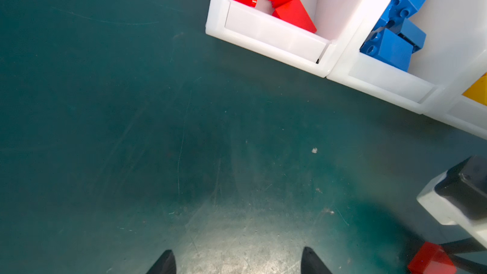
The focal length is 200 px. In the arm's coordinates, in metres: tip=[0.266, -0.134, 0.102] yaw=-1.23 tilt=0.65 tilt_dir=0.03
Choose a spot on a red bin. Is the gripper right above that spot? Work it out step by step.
Red bin: at (271, 34)
Going straight down, the gripper lands at: (215, 203)
Gap right in the image ≈ 0.042 m
Gap up in the image ≈ 0.137 m
Image right, in the arm's axes = (cos(yaw), sin(yaw)) = (cos(-1.23), sin(-1.23)) = (0.334, -0.942)
Image up, in the arm's axes = (-sin(yaw), cos(yaw)) = (0.942, 0.334)
Move = gap right × image right + gap up × image up = 0.042 × (0.334, -0.942) + 0.137 × (0.942, 0.334) = (0.143, 0.006) m
New position = tip + move = (0.266, -0.134) + (0.143, 0.006) = (0.409, -0.128) m
Length of the move = √(0.143² + 0.006²) = 0.143 m
Lined up (within 0.02 m)? 0.143 ≥ 0.02, so no
